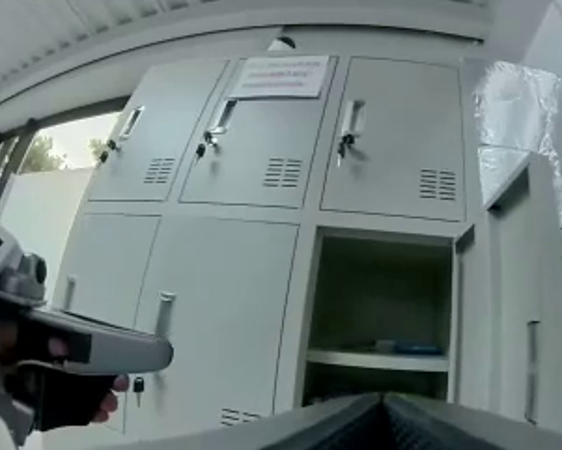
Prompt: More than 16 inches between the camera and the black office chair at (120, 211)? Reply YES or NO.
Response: not in the image

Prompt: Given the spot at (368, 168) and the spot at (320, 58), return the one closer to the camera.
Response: the spot at (368, 168)

